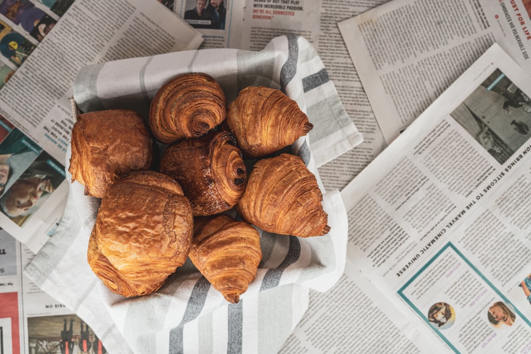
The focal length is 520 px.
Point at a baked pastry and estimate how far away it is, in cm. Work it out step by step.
Position in the image: (140, 233)
Endpoints: (118, 293), (162, 174)
Size in the image = √((162 − 118)² + (293 − 174)²) = 127 px
True size ≈ 12.0 cm
Distance from the camera = focal length × true size / size in the image = 520 × 12.0 / 127 = 49.1 cm
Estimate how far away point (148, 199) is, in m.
0.489
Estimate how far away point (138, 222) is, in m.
0.483
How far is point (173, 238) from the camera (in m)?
0.492
